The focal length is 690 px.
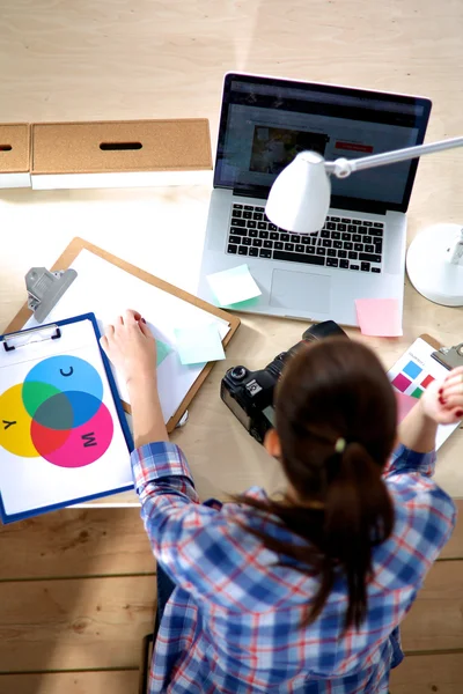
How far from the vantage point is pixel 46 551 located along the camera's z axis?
1489 mm

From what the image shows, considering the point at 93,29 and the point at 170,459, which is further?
the point at 93,29

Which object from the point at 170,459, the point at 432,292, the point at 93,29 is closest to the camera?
the point at 170,459

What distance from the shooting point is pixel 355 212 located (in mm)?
1250

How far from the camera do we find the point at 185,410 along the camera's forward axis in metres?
1.09

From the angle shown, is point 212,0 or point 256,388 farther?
point 212,0

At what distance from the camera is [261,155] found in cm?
119

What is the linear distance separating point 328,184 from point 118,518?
0.96m

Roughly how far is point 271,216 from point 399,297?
0.37 metres

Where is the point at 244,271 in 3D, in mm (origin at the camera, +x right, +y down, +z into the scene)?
(23, -131, 1200)

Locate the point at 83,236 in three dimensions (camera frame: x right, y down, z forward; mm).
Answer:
(-262, -196, 1230)

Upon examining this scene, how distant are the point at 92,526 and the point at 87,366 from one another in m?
0.56

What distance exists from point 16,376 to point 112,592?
0.62m

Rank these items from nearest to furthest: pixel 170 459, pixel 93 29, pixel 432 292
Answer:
pixel 170 459
pixel 432 292
pixel 93 29

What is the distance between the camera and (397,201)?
1.24 m

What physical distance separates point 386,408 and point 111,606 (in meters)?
0.96

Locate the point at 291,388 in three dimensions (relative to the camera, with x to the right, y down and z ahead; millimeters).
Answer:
(65, 45, 755)

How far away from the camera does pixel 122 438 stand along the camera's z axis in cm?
105

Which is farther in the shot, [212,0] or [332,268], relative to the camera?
[212,0]

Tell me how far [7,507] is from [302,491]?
0.48 metres

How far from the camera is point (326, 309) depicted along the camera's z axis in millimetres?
1186

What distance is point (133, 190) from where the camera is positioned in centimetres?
128

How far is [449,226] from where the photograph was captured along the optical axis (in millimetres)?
1250
